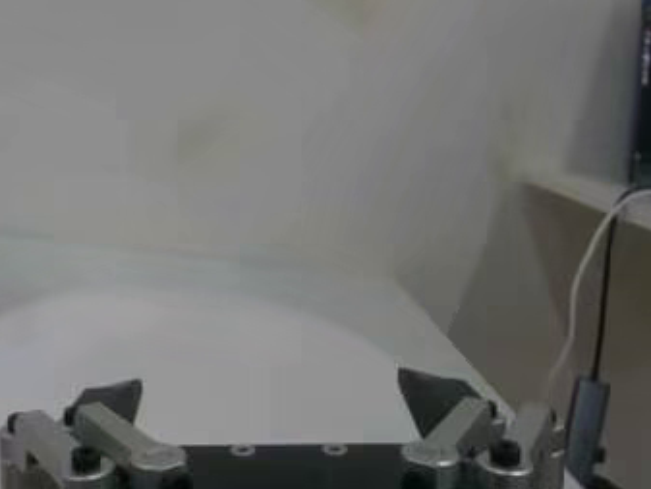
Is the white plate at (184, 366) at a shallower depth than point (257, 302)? yes
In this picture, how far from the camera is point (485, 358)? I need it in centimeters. roughly 84.9 centimeters
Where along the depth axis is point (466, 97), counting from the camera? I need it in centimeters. roughly 76.0 centimeters
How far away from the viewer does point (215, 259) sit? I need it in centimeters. roughly 74.0 centimeters
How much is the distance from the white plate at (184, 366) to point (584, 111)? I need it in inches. roughly 22.8 inches
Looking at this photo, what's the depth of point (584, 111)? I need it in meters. roughly 0.792 meters
